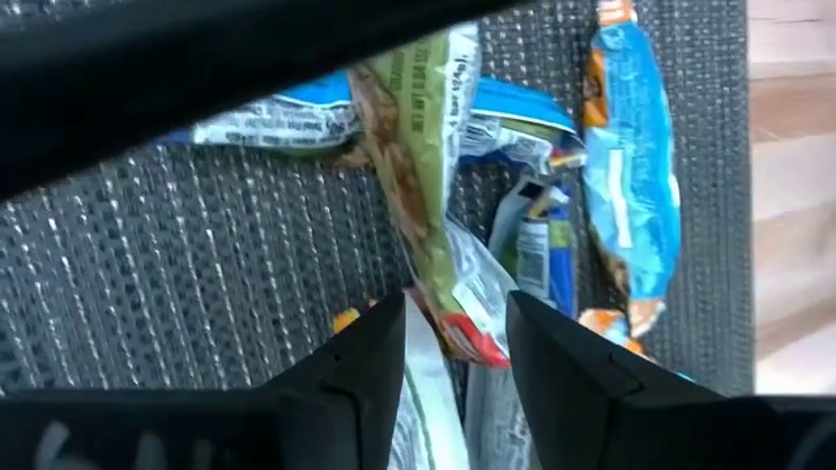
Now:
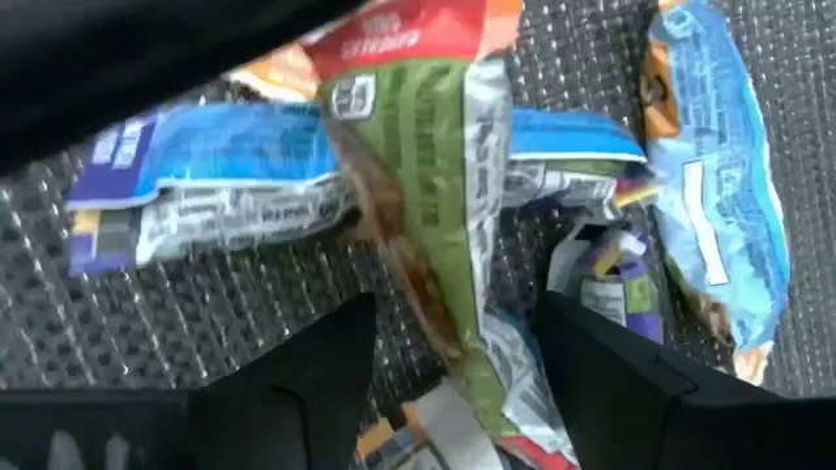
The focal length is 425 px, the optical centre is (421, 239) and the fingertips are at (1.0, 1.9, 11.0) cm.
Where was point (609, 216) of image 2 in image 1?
[544, 172]
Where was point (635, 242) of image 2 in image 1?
[560, 193]
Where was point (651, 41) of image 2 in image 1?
[592, 48]
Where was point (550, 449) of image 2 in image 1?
[483, 330]
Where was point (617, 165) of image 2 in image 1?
[552, 132]
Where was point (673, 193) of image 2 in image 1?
[599, 173]
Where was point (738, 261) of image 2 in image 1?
[642, 232]
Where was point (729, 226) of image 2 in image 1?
[638, 204]
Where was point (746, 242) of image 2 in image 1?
[649, 218]
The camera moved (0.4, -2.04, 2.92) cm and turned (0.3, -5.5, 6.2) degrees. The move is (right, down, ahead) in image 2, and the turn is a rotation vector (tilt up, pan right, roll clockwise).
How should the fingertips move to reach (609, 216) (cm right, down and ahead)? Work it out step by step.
In image 1: (544, 172)
Lens distortion: small
With the camera's turn undone = (544, 172) rotated by (-0.3, 5.5, -6.2) degrees = (581, 157)
Disparity in y = 157 − 216 = -59 px
Pixels from centre = 157 − 239 = -82 px
Depth = (focal length × move down − pixels from centre × move ahead) / disparity = (425 × (-2.04) − (-82) × 2.92) / (-59) = (-867 − (-239.44)) / (-59) = -627.56 / (-59) = 10.6 cm
Right of the camera = (x − centre x) × depth / focal length = (609 − 421) × 10.6 / 425 = 4.7 cm
Down from the camera = (y − centre y) × depth / focal length = (216 − 239) × 10.6 / 425 = -0.6 cm
From the fingertips = (right, down, depth) − fingertips = (4.7, -0.6, 10.6) − (1.0, 1.9, 11.0) = (3.7, -2.5, -0.4) cm
Between the fingers? no
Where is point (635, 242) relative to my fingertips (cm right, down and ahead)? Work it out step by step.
In image 1: (560, 193)
Lens distortion: small
With the camera's turn undone = (560, 193) rotated by (-0.3, 5.5, -6.2) degrees = (601, 176)
Disparity in y = 176 − 242 = -66 px
Pixels from centre = 176 − 239 = -63 px
Depth = (focal length × move down − pixels from centre × move ahead) / disparity = (425 × (-2.04) − (-63) × 2.92) / (-66) = (-867 − (-183.96)) / (-66) = -683.04 / (-66) = 10.3 cm
Right of the camera = (x − centre x) × depth / focal length = (635 − 421) × 10.3 / 425 = 5.2 cm
Down from the camera = (y − centre y) × depth / focal length = (242 − 239) × 10.3 / 425 = 0.1 cm
From the fingertips = (right, down, depth) − fingertips = (5.2, 0.1, 10.3) − (1.0, 1.9, 11.0) = (4.2, -1.8, -0.7) cm
Between the fingers? no
